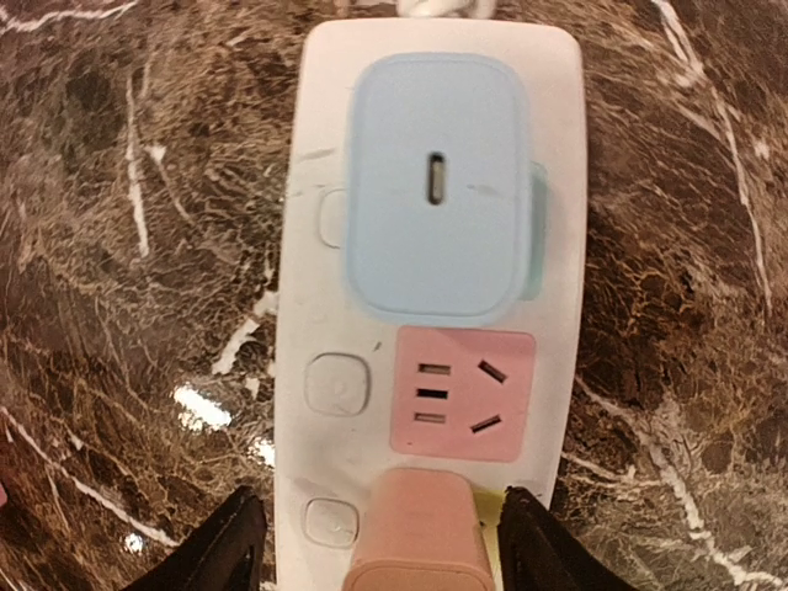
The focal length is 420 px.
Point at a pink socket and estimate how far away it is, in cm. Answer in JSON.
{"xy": [461, 394], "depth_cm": 10.0}
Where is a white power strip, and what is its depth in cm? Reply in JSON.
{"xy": [314, 246], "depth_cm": 10.5}
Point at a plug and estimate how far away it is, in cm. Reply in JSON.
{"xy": [413, 530], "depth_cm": 7.1}
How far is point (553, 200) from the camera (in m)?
0.095
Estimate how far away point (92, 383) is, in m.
0.154
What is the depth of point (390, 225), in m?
0.061
